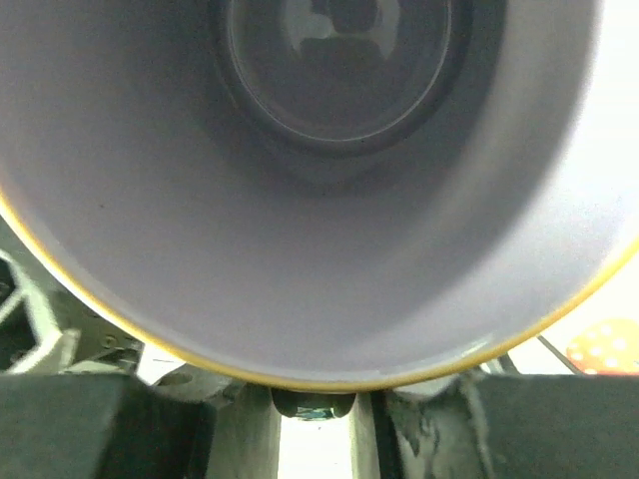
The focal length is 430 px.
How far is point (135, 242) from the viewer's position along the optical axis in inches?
2.92

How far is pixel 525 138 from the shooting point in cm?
9.0

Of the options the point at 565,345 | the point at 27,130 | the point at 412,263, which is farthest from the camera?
the point at 565,345

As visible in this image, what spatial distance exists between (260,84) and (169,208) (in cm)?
7.6

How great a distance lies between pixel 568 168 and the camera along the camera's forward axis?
7.6 centimetres

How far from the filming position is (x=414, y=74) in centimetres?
14.2

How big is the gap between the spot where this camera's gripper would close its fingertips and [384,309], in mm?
71

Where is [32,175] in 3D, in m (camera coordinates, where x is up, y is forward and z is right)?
(0.009, 0.063, -0.042)

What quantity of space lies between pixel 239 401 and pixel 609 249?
5.9cm

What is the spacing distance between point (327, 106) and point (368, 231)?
6.3cm

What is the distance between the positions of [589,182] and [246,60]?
111mm

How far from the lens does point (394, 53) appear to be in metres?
0.143

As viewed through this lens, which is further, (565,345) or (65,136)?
(565,345)

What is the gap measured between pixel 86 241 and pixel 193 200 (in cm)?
3.0

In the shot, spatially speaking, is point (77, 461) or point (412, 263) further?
point (412, 263)

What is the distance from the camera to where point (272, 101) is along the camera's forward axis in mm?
147

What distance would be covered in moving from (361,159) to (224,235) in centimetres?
6.1

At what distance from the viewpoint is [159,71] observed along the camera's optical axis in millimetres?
103

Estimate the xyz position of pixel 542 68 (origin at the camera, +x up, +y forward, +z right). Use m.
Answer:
(0.036, 0.091, 0.047)

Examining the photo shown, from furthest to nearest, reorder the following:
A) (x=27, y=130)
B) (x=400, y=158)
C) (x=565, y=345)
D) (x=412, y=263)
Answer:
(x=565, y=345), (x=400, y=158), (x=412, y=263), (x=27, y=130)

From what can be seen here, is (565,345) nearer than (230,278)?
No

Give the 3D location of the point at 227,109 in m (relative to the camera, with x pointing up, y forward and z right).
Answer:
(0.040, 0.133, -0.029)

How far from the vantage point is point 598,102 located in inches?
2.95

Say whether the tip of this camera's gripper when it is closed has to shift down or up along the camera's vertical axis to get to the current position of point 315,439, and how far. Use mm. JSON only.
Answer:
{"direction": "down", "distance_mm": 189}

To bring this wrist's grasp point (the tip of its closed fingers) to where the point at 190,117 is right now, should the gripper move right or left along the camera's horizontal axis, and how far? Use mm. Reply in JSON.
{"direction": "left", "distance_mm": 32}

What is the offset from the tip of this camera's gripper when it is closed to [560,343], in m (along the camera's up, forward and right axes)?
(-0.072, 0.228, 0.213)

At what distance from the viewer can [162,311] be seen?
0.221 feet
